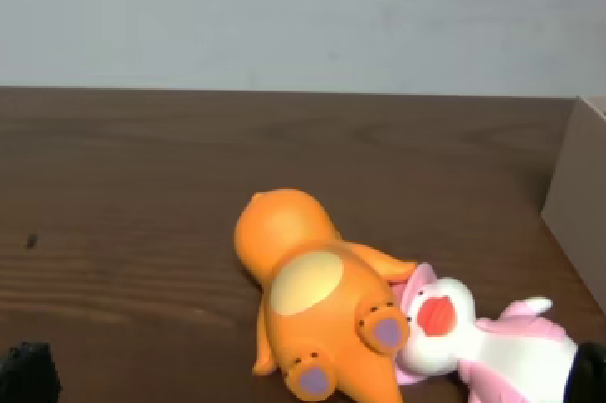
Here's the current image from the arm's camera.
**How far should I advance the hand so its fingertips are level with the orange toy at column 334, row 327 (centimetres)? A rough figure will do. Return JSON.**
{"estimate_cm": 12}

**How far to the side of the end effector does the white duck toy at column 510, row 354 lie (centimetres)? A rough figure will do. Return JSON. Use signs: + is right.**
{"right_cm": 10}

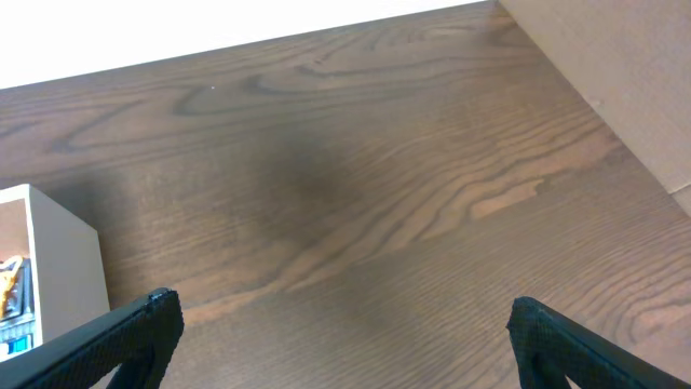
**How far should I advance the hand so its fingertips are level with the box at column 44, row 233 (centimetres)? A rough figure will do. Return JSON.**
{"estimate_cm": 15}

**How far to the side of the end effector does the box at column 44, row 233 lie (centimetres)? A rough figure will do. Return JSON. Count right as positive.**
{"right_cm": -22}

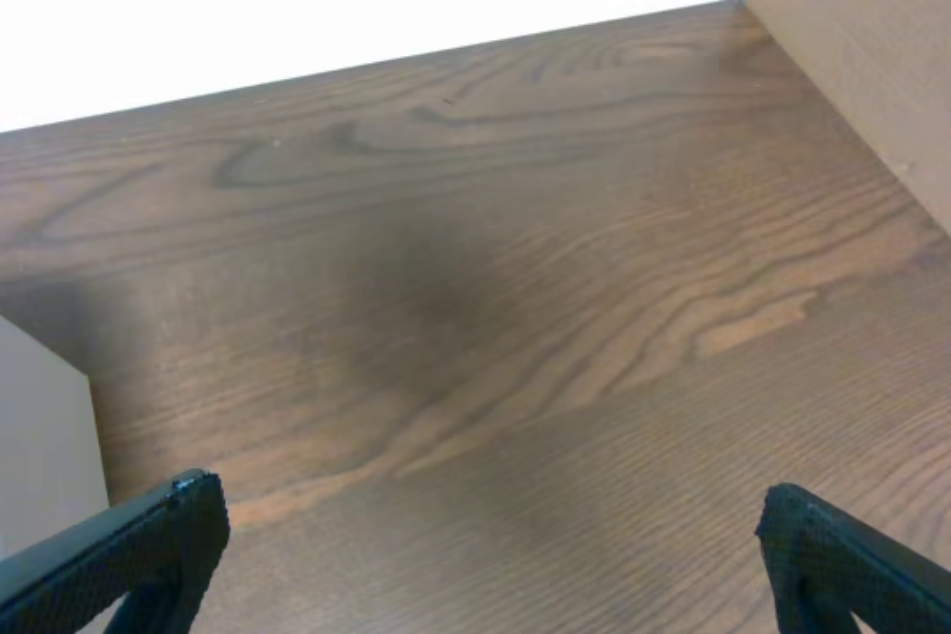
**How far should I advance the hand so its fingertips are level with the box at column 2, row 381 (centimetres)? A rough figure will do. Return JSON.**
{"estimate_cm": 15}

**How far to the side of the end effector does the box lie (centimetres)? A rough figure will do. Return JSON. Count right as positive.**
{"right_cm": -22}

